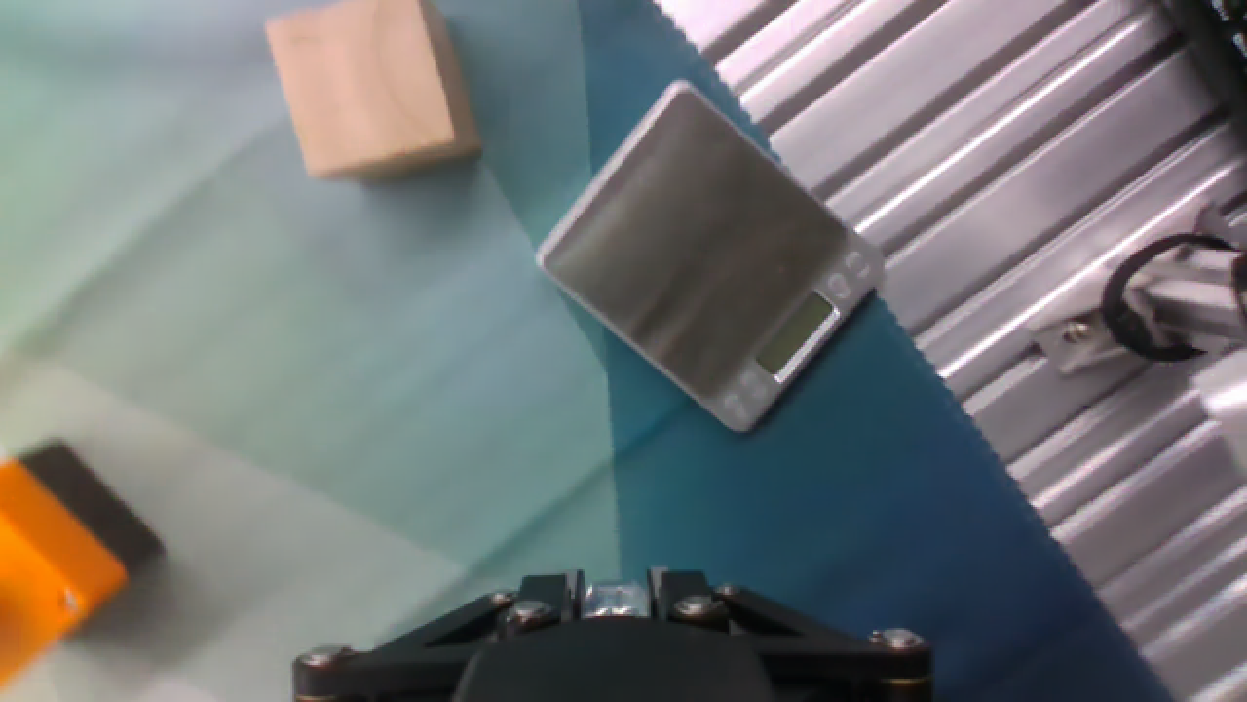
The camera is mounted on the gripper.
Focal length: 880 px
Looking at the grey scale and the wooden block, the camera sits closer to the wooden block.
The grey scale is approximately 126 mm in width.
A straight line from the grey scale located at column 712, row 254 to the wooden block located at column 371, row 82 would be 157 mm long.
